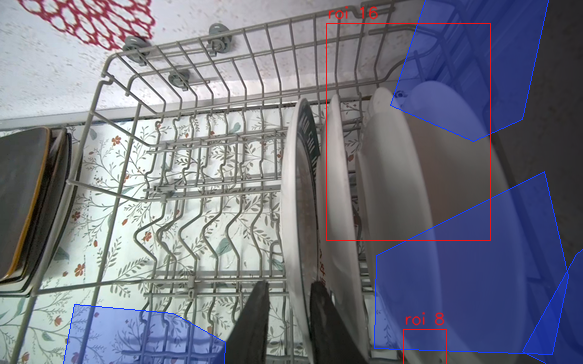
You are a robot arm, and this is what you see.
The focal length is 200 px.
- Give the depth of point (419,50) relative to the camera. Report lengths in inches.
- 11.0 inches.
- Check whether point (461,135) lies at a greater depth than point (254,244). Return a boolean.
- False
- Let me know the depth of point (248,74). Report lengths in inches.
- Approximately 12.6 inches.
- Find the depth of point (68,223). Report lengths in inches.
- About 12.5 inches.
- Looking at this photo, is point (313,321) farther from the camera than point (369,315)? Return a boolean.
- False
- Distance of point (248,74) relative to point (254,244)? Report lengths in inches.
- It's about 9.4 inches.
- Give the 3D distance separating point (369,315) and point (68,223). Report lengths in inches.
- About 17.7 inches apart.
